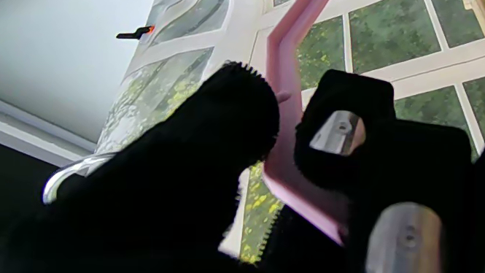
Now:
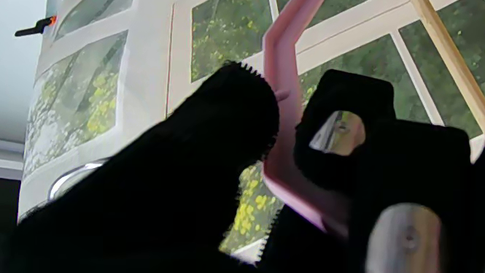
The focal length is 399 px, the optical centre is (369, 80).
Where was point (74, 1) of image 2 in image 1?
[172, 16]
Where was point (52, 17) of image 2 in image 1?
[151, 26]
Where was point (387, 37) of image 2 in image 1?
[451, 88]
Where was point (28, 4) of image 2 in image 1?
[132, 14]
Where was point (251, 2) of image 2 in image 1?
[328, 39]
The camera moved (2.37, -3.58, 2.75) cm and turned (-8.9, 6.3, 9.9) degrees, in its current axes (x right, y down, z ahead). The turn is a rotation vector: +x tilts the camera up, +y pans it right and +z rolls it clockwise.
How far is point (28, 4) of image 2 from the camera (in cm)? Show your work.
Match in image 1: (132, 14)
Lens distortion: too large to triangulate
Depth ≈ 100.9 cm
